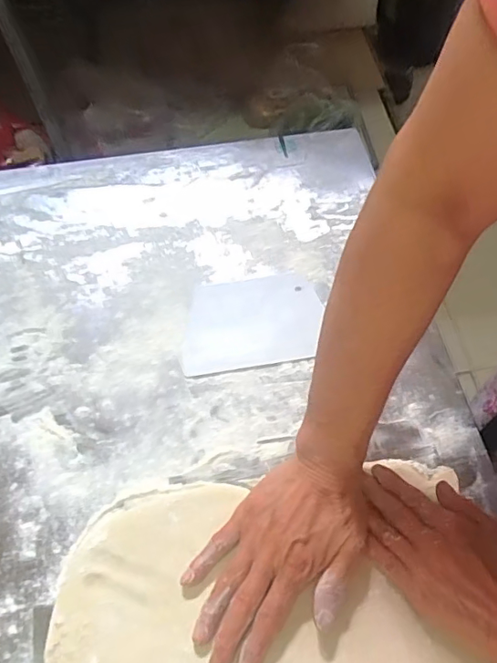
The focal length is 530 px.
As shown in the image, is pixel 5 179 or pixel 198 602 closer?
pixel 198 602

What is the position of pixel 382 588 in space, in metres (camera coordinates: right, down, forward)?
(0.102, 0.196, 0.375)

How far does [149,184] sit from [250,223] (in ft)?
0.415

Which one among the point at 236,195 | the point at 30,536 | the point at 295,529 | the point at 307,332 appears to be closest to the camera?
the point at 295,529

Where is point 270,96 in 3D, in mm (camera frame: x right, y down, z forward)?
(75, -685, 1613)

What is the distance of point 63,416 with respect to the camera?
49.4cm

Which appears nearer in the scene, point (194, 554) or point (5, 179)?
point (194, 554)

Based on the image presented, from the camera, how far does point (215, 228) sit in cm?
59.8

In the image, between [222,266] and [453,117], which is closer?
[453,117]

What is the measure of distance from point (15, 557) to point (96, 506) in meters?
0.070

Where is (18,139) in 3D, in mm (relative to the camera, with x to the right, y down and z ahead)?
(-641, -534, 1630)

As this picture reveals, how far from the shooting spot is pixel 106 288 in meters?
0.566

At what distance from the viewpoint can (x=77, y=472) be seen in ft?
1.520

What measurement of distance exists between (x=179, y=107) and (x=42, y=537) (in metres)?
1.519

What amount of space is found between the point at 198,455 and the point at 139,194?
12.59 inches

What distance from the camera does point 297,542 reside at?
37.2 centimetres

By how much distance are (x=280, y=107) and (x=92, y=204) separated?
117.7 centimetres

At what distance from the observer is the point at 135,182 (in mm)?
643

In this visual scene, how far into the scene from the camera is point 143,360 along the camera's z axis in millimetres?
517

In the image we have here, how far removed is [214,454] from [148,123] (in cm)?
144.3

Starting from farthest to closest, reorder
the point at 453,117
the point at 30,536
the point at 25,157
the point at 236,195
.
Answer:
the point at 25,157 > the point at 236,195 > the point at 30,536 > the point at 453,117

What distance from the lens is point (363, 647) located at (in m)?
0.358

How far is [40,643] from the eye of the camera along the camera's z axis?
396mm
